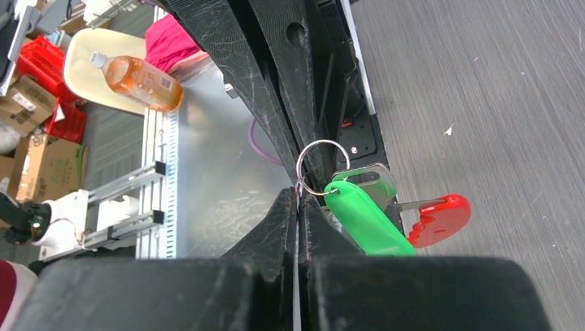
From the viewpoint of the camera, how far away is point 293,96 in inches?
5.85

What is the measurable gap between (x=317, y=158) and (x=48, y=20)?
0.726m

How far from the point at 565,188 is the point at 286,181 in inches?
16.20

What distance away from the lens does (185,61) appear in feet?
2.815

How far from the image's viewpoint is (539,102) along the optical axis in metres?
0.460

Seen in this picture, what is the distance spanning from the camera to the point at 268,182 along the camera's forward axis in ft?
2.167

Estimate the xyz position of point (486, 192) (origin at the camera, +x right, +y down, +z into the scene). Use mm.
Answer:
(263, 36, 465)

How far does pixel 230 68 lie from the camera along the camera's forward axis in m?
0.149

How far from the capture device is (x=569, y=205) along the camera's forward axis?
1.353 ft

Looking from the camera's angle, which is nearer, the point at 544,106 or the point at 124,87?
the point at 544,106

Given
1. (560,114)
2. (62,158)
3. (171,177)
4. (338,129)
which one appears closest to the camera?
(338,129)

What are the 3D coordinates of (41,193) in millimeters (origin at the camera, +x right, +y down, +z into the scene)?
(-1564, 176, 2235)

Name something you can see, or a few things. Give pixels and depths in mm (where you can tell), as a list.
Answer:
- silver key (369, 180)
- bottle (137, 82): 761 mm
- thin wire ring (324, 163)

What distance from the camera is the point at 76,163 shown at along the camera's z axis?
2.488 m

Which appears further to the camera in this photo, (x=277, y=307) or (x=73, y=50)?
(x=73, y=50)

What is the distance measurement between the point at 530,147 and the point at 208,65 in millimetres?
691

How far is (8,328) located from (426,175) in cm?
82.8

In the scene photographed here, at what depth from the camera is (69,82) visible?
4.227 ft
